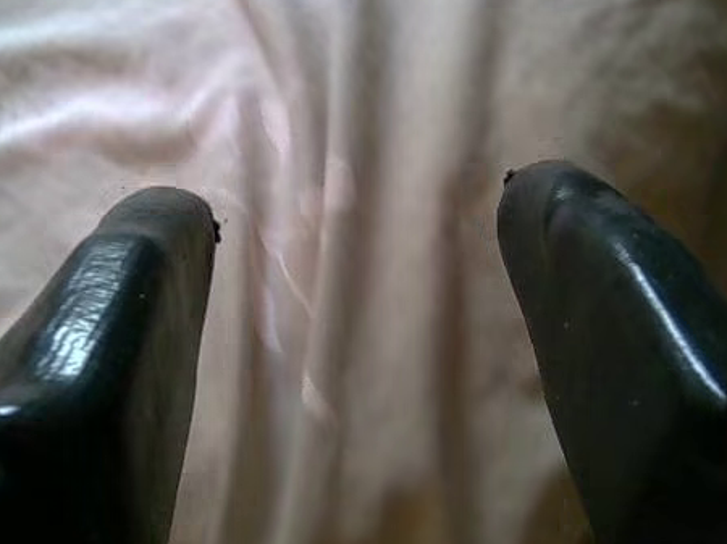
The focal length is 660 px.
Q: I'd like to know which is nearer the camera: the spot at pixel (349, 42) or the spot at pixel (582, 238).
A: The spot at pixel (582, 238)
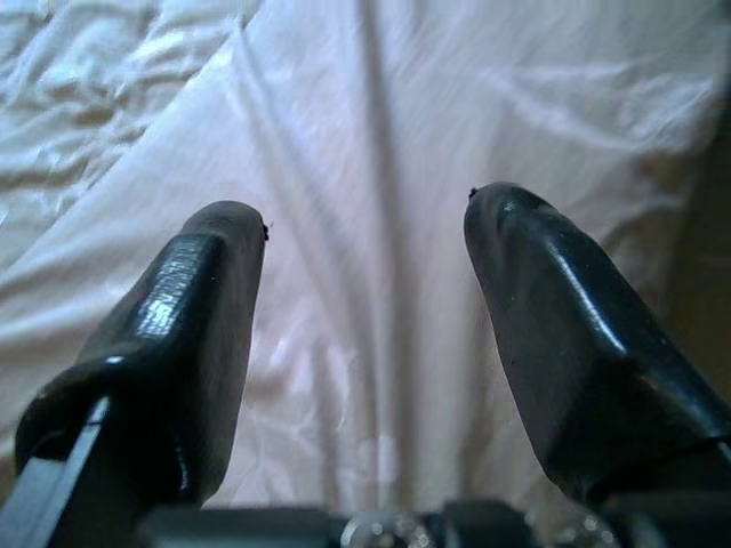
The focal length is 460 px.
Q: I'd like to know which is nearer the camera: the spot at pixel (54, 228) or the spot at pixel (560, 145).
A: The spot at pixel (560, 145)
